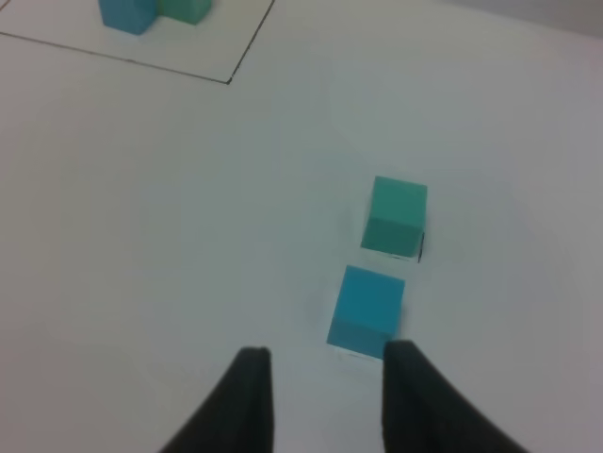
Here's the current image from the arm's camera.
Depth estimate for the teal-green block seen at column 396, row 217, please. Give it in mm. Maybe 404 millimetres.
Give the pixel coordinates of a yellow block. I can't see the yellow block here.
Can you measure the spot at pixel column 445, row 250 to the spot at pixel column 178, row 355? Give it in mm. They're about 211 millimetres apart.
